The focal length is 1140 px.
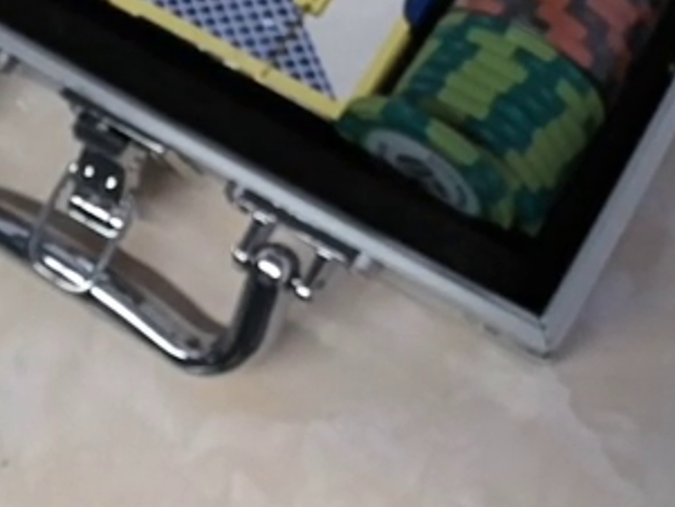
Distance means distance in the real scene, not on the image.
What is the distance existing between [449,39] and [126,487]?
0.12 metres

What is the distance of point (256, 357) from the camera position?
25.2cm

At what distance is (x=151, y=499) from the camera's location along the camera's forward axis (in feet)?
0.82

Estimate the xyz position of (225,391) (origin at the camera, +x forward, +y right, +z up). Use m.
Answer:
(0.252, -0.025, -0.031)

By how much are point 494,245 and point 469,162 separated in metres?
0.02

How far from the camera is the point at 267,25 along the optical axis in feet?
0.79

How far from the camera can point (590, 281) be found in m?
0.22

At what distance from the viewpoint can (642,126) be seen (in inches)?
8.71

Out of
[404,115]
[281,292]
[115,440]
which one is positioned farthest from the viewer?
[115,440]

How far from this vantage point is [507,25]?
21.4 centimetres

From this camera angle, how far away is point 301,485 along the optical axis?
0.24m

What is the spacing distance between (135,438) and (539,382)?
89 mm

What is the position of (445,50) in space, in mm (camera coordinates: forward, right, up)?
(219, 21, 39)

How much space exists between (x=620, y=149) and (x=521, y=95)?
25 mm

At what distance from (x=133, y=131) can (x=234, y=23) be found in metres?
0.03

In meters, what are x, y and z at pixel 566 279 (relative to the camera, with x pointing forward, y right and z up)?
(0.214, 0.043, -0.005)

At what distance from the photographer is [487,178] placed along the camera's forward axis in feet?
0.69

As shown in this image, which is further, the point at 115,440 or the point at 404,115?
the point at 115,440

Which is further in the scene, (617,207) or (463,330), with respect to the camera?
(463,330)

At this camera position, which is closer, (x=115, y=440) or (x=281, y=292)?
(x=281, y=292)

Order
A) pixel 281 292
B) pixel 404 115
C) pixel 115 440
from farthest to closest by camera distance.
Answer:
pixel 115 440 > pixel 281 292 > pixel 404 115

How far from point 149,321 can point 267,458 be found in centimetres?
3.9

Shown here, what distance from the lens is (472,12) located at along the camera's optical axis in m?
0.22
